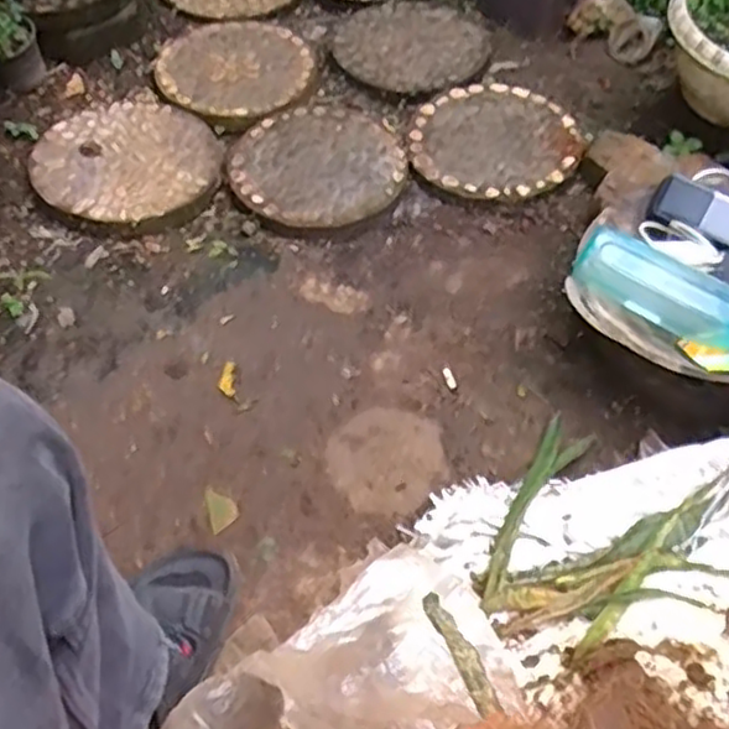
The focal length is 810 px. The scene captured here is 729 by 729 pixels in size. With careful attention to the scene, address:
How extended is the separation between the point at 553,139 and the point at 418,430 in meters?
0.490

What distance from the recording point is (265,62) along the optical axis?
1.226 metres

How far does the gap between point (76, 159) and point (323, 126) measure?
1.111 feet

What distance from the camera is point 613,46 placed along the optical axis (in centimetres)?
128.4

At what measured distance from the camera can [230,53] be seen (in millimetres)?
1231

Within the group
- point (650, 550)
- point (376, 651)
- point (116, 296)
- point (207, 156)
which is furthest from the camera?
point (207, 156)

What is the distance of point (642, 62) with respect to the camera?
1.268 m

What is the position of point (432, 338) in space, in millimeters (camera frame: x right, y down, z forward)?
(83, -32, 983)

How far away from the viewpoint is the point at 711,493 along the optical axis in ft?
2.619

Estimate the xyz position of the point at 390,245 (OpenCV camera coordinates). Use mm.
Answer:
(34, -157, 1070)

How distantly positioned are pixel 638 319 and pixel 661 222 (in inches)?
4.97

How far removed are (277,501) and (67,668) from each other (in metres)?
0.413

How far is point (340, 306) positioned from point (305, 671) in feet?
1.594

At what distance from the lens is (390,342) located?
978mm

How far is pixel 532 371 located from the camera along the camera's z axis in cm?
93.5

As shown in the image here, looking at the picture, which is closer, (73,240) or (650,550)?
(650,550)

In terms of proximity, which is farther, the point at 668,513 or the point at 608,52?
the point at 608,52

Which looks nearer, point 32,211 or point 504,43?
point 32,211

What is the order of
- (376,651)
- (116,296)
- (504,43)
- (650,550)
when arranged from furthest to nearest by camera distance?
1. (504,43)
2. (116,296)
3. (650,550)
4. (376,651)

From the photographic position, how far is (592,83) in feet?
4.106

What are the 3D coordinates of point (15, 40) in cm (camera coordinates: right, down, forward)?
(-48.3, -44.9, 112.6)

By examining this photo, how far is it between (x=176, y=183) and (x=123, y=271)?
0.474 ft

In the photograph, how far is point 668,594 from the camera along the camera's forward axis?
2.552ft
